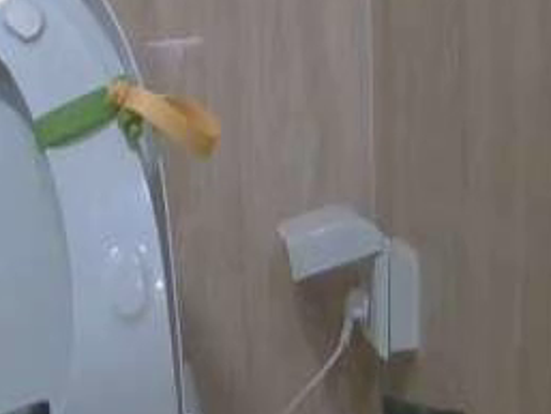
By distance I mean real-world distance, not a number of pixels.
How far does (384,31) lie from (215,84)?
0.744 ft

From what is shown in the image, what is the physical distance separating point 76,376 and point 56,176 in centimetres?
12.9

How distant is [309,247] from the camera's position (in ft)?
2.756

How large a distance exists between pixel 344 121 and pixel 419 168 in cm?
16.3

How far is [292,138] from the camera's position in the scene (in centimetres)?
96.3

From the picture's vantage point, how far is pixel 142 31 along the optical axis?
906mm

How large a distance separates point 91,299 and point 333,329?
1.609ft

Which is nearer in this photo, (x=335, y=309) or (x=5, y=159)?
(x=5, y=159)

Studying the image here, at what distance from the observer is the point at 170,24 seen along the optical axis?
0.915m

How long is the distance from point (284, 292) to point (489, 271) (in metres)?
0.352

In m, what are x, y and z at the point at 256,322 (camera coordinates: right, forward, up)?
(-0.031, 0.972, -0.120)

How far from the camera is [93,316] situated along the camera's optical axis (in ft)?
1.859

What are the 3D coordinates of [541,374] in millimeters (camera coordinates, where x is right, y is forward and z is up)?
(218, 608, -104)

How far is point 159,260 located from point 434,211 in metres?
0.355

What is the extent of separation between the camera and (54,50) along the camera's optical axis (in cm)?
60.1

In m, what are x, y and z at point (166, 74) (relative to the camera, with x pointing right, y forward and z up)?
(-0.148, 0.914, 0.133)

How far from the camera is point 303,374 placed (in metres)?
0.987

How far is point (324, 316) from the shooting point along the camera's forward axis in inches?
39.01

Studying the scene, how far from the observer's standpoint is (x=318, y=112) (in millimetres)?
966
